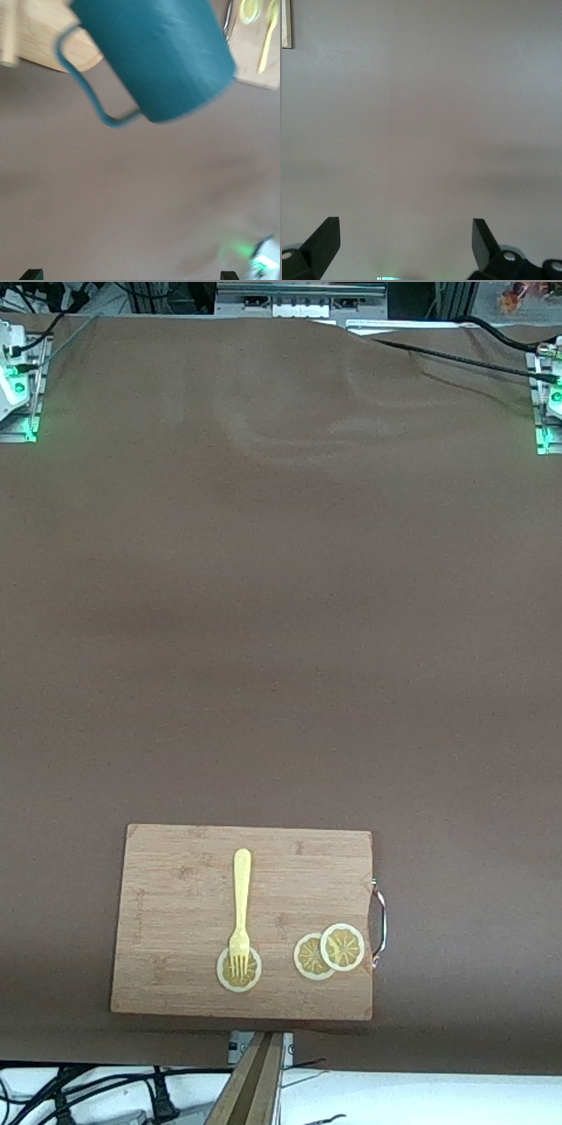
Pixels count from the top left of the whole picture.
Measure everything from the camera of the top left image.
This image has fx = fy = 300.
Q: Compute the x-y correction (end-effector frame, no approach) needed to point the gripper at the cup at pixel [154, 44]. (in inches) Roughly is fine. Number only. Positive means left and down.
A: [0, -5]
